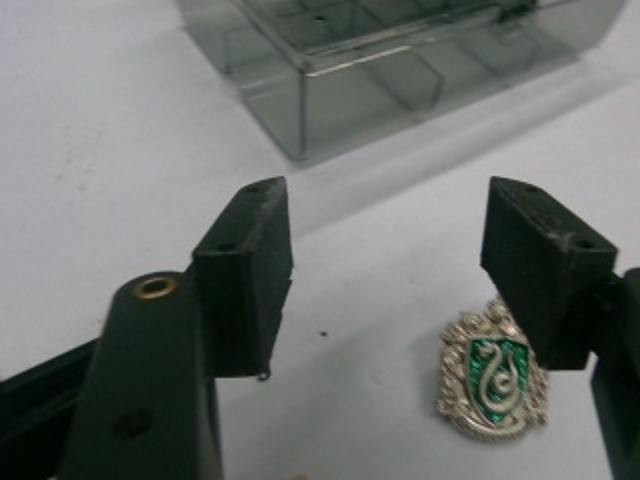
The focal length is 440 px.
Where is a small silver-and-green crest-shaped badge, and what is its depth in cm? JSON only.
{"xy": [493, 381], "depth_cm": 12.1}
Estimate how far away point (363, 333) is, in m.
0.134
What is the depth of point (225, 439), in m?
0.112
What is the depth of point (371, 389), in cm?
12.4
